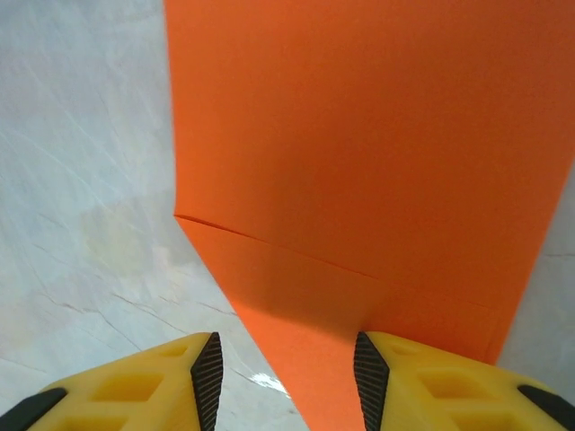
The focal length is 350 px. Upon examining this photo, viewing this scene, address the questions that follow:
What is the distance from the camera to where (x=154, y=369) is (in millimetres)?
70

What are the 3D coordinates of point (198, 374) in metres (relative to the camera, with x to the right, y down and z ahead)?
(-0.018, 0.033, 0.072)

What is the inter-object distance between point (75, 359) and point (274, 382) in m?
0.12

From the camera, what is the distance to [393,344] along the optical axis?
80mm

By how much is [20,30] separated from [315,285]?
13.5cm

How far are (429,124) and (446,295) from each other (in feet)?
0.12

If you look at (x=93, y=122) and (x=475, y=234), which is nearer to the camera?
(x=475, y=234)

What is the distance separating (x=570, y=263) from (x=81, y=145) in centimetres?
14.3

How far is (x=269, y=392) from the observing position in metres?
0.11

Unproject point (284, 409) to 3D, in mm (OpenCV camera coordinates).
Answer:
(0, 62, 112)

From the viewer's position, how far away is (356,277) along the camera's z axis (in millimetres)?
87

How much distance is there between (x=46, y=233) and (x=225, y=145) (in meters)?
0.11

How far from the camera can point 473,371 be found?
0.07 m

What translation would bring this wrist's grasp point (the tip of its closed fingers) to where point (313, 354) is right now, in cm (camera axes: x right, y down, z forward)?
(0.7, 0.4, 0.8)

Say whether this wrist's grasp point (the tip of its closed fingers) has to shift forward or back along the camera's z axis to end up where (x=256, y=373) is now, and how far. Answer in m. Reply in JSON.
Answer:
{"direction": "forward", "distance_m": 0.021}

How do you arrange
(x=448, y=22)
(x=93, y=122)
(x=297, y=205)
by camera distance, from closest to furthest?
(x=448, y=22)
(x=297, y=205)
(x=93, y=122)

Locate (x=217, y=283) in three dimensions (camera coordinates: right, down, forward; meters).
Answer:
(-0.021, 0.021, 0.111)

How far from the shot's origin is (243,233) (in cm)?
10.0

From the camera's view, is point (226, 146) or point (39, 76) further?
point (39, 76)

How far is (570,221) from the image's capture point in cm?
6.5

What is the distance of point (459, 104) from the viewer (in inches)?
2.66

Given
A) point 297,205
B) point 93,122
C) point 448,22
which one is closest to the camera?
point 448,22

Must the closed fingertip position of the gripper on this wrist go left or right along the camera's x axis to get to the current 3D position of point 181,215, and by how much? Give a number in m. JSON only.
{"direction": "left", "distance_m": 0.033}

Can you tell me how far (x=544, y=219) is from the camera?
6.6 cm

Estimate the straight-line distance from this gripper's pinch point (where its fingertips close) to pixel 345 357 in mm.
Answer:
16

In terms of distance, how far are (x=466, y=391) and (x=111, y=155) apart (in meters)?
0.12
